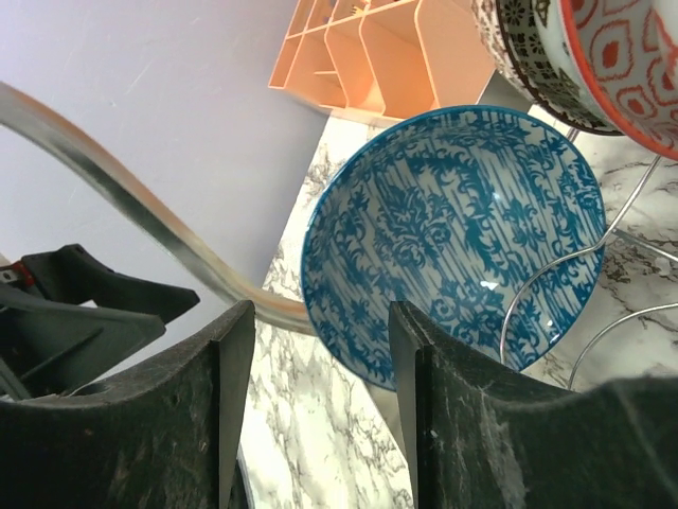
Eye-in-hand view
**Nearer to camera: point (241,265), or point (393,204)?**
Point (393,204)

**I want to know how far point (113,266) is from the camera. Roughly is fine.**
About 580 mm

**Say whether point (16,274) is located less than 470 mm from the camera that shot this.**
Yes

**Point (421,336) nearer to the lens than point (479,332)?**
Yes

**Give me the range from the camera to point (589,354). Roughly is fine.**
About 196 mm

